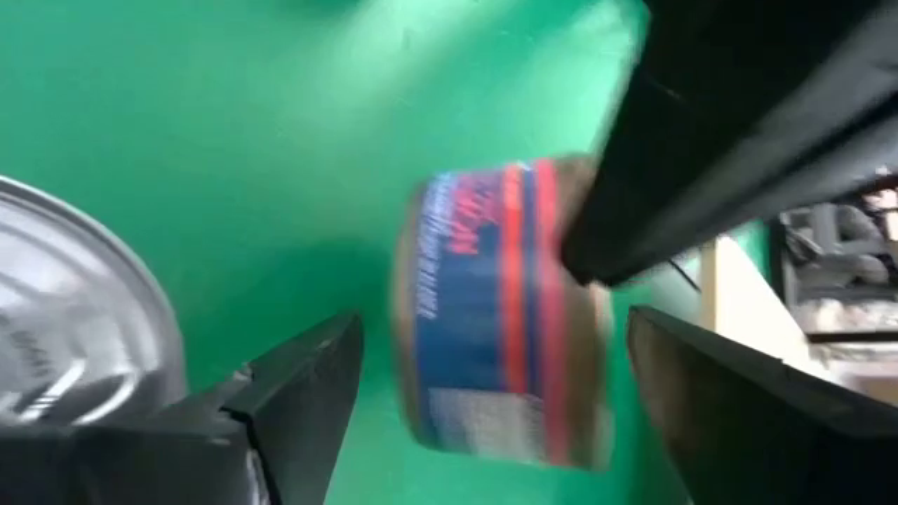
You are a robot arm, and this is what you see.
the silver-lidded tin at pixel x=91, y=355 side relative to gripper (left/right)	left
